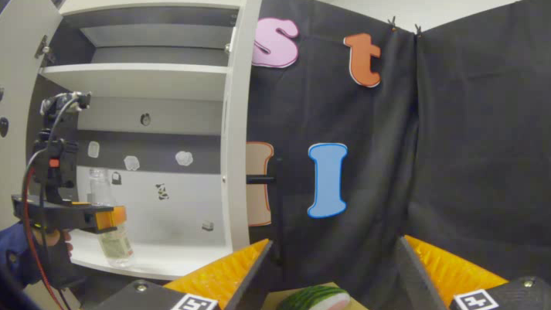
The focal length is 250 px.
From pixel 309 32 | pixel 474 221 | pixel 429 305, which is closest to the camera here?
pixel 429 305

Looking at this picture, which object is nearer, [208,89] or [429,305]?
[429,305]

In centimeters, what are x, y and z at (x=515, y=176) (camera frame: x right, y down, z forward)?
(73.5, 9.8, 49.6)

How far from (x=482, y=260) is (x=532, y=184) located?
1.198ft

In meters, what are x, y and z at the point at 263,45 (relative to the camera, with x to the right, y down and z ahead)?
(-0.063, -0.447, 0.821)

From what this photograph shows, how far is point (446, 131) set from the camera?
30.32 inches

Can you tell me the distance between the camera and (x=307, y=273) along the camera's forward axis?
915 mm

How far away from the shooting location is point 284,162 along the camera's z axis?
0.867m

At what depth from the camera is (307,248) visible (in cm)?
91.1

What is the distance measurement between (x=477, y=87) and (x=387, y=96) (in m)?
0.377

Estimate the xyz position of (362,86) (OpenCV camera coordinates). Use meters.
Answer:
(0.333, -0.308, 0.890)

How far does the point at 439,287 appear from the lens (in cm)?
7.5

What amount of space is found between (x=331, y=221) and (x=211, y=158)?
1.731 feet

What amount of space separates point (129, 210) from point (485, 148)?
3.918ft

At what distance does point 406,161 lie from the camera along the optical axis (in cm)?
92.3

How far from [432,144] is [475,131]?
0.672 feet

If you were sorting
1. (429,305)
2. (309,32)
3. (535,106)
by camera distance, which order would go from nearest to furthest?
(429,305) < (535,106) < (309,32)

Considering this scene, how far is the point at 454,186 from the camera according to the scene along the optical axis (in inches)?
28.88

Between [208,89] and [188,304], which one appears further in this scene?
[208,89]

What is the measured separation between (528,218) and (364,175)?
65.1 cm

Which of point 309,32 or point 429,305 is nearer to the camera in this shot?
point 429,305

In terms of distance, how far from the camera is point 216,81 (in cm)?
51.2

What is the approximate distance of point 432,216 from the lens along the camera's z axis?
2.680 ft
